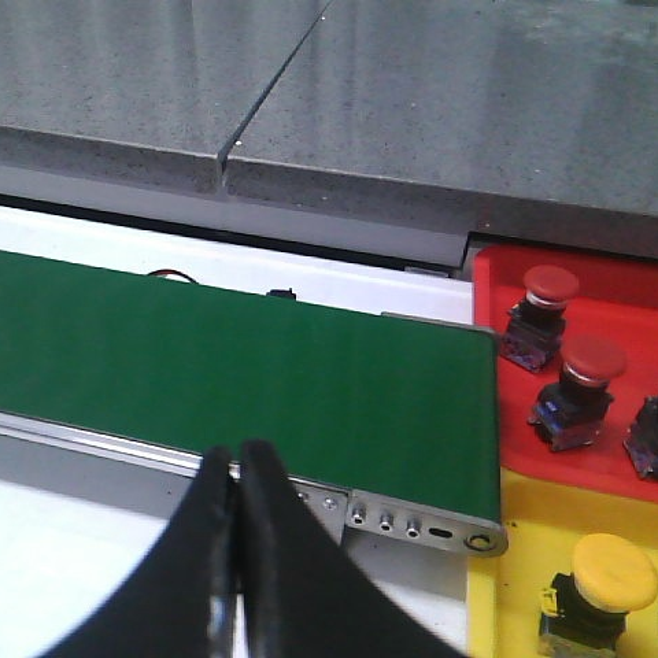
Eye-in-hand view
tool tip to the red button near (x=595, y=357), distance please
Around 0.380 m.

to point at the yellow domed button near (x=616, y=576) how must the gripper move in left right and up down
0.173 m right and 0.153 m down.

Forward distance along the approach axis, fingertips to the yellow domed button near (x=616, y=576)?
Around 0.155 m.

